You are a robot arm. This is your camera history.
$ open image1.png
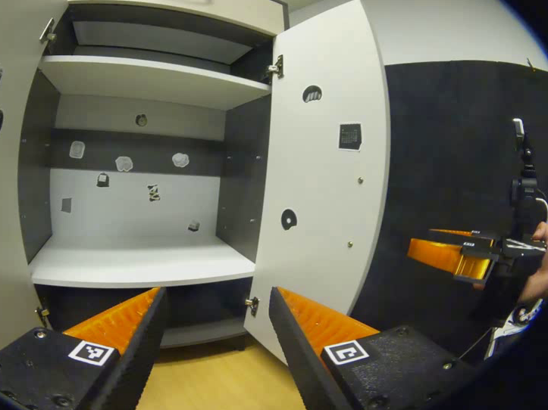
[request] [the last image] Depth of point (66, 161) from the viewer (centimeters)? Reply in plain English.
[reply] Approximately 44.0 cm.
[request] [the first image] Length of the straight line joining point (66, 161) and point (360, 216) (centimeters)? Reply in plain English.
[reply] Around 66.5 cm, point to point.
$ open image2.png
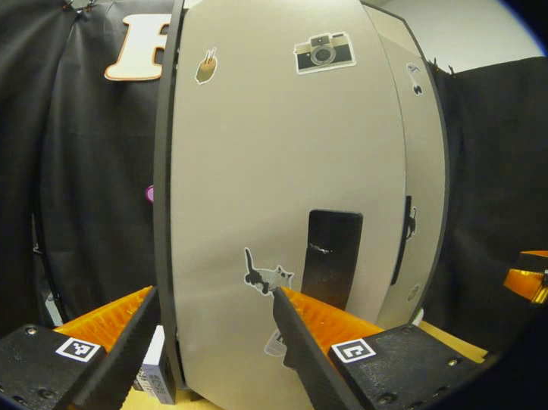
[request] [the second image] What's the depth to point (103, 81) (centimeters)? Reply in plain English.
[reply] About 48.4 cm from the camera.
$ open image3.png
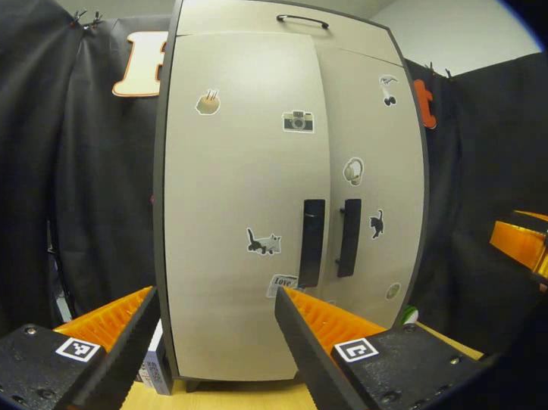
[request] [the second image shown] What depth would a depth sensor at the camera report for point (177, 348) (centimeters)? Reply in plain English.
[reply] I'd say 31.7 cm.
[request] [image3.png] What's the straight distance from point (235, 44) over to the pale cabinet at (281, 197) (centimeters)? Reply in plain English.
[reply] I'd say 31.0 cm.
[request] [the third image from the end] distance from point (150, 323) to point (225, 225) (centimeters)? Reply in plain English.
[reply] roughly 59.4 cm
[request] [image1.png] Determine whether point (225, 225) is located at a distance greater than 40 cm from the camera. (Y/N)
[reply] Y
